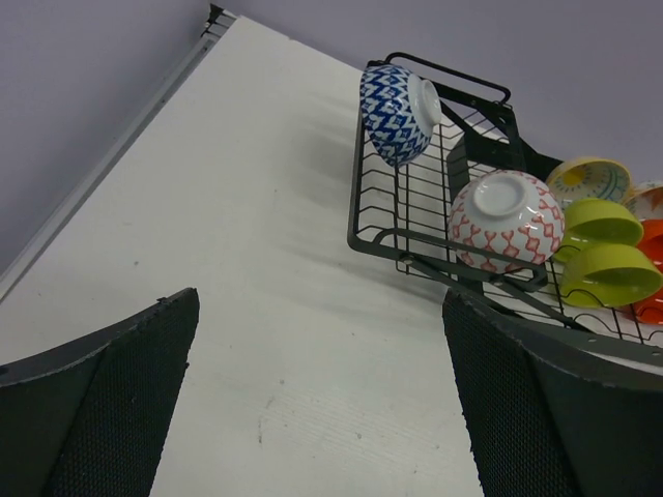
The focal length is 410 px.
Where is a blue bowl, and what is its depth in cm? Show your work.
Position in the image: (401, 113)
Endpoints: (392, 65), (411, 160)
Apparent size = sqrt((411 - 392)**2 + (160 - 65)**2) = 97 px
True size ~ 10.1 cm
Depth = focal length * true size / apparent size = 410 * 10.1 / 97 = 42.7 cm
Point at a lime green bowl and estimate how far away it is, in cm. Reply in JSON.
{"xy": [627, 271], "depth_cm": 50.1}
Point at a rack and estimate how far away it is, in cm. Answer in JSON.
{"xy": [397, 230], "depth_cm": 34.9}
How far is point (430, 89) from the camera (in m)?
0.435
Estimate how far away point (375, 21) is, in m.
0.607
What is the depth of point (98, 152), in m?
0.492
